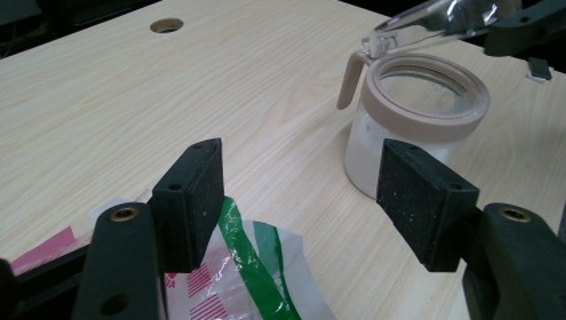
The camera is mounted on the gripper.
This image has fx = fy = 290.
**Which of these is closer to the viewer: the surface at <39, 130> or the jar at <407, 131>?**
the jar at <407, 131>

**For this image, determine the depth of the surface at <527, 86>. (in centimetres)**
roughly 34.7 cm

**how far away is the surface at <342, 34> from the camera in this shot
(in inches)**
roughly 16.7 in

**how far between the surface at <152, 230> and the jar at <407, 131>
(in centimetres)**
roughly 15.9 cm

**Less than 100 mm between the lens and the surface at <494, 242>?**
yes

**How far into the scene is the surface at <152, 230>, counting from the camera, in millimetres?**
roughly 65 mm

